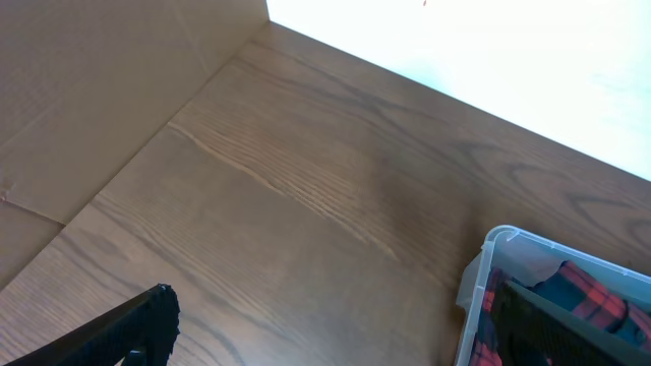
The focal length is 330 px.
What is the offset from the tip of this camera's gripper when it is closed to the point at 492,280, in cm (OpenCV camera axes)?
(19.9, 8.2, 29.7)

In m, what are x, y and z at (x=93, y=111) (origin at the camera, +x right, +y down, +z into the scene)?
(-0.356, -0.110, 0.497)

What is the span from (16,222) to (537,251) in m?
0.723

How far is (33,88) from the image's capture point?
0.416 metres

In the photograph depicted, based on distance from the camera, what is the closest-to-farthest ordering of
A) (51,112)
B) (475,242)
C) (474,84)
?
(51,112) < (475,242) < (474,84)

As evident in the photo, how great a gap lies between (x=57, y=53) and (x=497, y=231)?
23.83 inches

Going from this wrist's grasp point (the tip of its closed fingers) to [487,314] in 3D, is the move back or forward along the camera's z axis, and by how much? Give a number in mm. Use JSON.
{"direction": "forward", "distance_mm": 269}

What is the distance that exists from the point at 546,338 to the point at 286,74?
0.700 meters

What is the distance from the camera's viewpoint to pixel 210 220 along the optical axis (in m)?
0.560

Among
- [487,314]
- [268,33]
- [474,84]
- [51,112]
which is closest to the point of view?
[487,314]

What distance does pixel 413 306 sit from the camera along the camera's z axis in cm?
49.4

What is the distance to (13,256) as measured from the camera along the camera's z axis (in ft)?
1.639

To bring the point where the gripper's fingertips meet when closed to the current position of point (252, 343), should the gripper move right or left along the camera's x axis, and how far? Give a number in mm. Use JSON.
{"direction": "left", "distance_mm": 106}

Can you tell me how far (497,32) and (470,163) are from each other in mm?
219

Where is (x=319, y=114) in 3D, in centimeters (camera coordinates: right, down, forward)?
(-1.4, -13.7, 65.5)

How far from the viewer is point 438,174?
59.0 cm

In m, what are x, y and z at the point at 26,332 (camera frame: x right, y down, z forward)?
(-0.444, 0.221, 0.485)

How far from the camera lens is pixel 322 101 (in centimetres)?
66.9

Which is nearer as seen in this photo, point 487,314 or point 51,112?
point 487,314

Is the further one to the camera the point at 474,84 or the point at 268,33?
the point at 268,33

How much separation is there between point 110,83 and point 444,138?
571mm

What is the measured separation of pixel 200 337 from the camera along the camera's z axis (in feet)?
1.569

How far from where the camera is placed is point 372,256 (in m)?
0.528

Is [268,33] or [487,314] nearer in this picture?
[487,314]

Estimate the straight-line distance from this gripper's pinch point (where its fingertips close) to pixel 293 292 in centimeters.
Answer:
43.4

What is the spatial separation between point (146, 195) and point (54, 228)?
14.5cm

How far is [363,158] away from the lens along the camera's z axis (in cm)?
60.9
